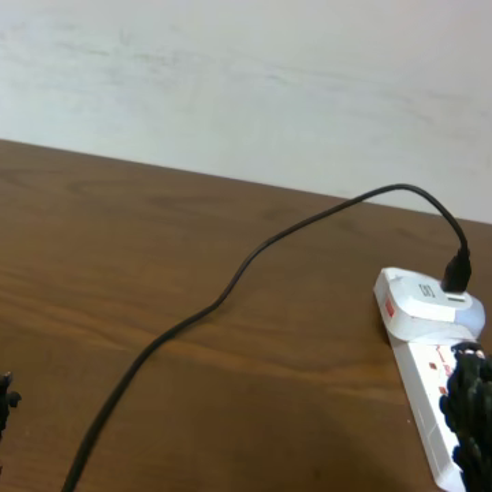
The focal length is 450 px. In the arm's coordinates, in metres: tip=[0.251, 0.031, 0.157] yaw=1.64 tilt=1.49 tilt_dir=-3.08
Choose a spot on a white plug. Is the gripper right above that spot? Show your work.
White plug: at (432, 319)
Spot straight below the gripper: below the image
Gap right in the image ≈ 0.167 m
Gap up in the image ≈ 0.185 m
Image right, in the arm's axes = (cos(yaw), sin(yaw)) = (cos(1.64), sin(1.64)) = (-0.069, 0.998)
Image up, in the arm's axes = (-sin(yaw), cos(yaw)) = (-0.998, -0.069)
Move = gap right × image right + gap up × image up = 0.167 × (-0.069, 0.998) + 0.185 × (-0.998, -0.069) = (-0.196, 0.154) m
Goal = tip + move = (0.251, 0.031) + (-0.196, 0.154) = (0.055, 0.185) m
Length of the move = √((-0.196)² + 0.154²) = 0.249 m
Lined up (within 0.02 m)? 0.249 ≥ 0.02, so no
